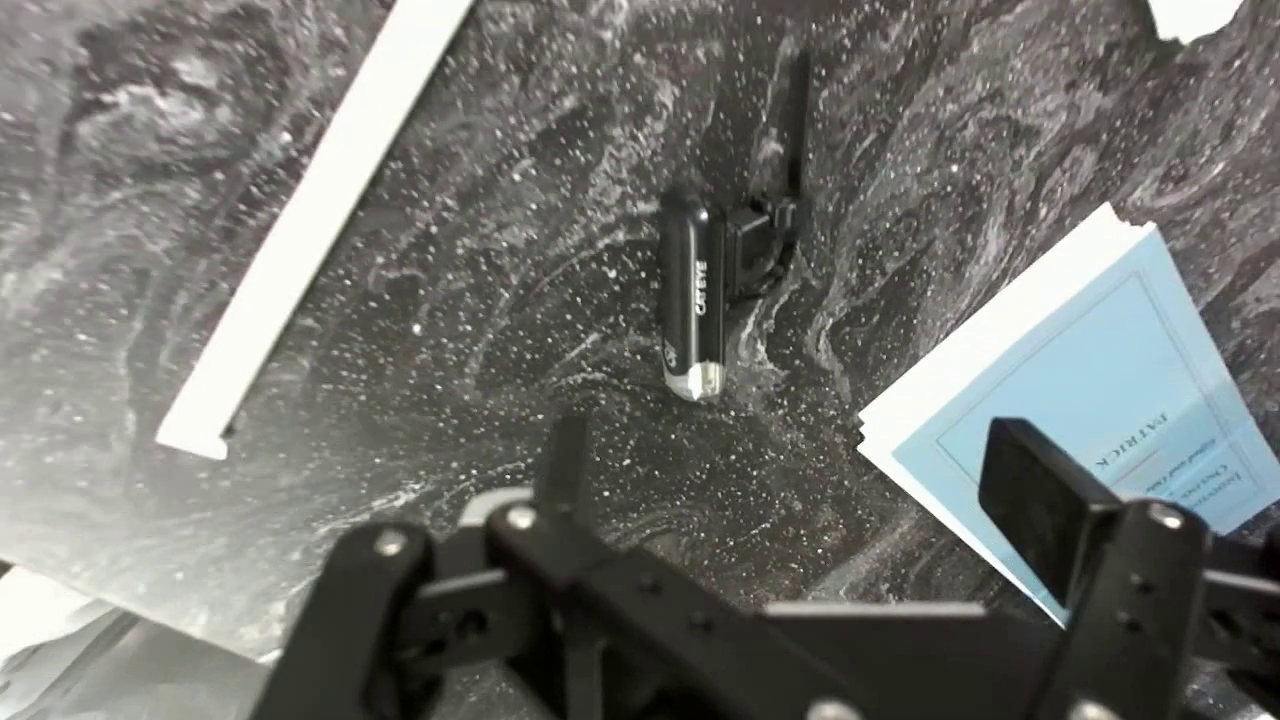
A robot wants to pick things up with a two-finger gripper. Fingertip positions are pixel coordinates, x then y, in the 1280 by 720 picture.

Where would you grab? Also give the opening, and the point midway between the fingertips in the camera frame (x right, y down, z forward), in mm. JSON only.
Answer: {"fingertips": [[634, 304], [745, 292]], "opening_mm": 49, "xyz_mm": [19, -27, 311]}

